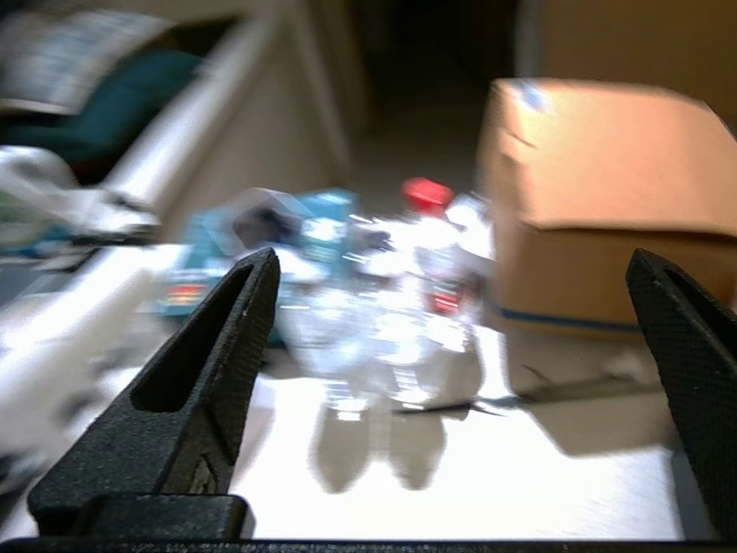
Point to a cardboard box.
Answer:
(612, 207)

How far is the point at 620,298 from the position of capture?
0.481 m

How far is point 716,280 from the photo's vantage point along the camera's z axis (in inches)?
16.75

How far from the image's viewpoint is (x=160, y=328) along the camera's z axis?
1.966 feet

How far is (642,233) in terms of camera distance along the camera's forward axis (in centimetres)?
42.0
